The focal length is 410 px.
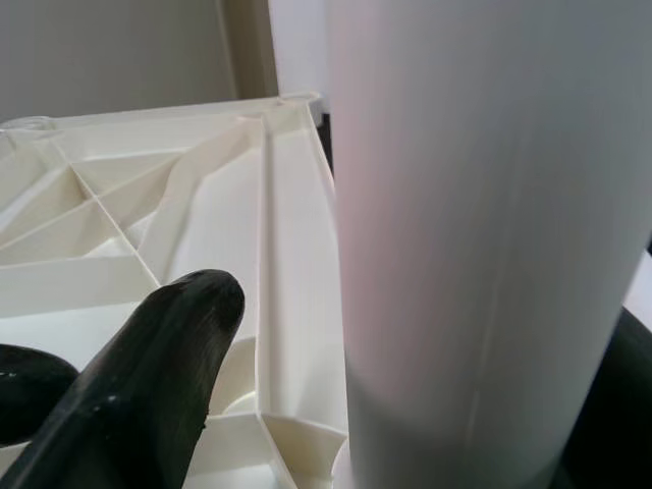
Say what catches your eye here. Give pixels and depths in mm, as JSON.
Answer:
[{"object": "leg", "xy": [479, 225], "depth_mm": 48}]

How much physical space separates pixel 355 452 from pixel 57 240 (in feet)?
0.855

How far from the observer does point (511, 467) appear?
6.1 centimetres

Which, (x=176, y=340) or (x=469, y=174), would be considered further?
(x=176, y=340)

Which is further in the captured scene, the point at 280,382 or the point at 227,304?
the point at 280,382

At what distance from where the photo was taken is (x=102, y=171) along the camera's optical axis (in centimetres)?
35.1

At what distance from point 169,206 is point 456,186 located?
0.950ft

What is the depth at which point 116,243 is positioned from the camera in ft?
0.887

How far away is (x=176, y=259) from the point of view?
240 mm

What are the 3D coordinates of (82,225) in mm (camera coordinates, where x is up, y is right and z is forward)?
(11, -163, 274)

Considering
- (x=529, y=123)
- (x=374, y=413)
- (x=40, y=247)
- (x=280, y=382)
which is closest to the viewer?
(x=529, y=123)

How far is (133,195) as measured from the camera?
1.022 feet

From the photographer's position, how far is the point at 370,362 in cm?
6.0

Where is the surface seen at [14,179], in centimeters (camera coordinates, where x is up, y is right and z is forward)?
(5.2, -25.8, 34.0)

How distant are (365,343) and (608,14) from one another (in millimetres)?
47

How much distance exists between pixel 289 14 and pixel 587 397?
1.672ft

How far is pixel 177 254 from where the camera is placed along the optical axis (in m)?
0.246

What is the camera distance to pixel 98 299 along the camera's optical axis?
21.1 cm
